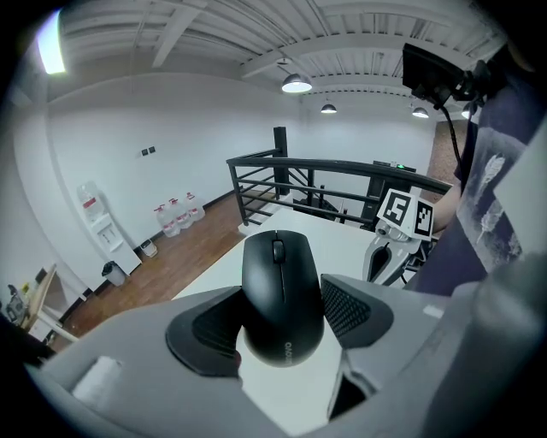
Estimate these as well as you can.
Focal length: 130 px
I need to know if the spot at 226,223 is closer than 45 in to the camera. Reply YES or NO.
NO

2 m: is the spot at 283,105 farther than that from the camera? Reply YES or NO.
YES

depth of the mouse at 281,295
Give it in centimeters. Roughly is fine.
about 9 cm

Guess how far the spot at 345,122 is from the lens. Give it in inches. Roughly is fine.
about 137 in

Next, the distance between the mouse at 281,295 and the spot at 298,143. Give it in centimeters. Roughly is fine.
about 539 cm

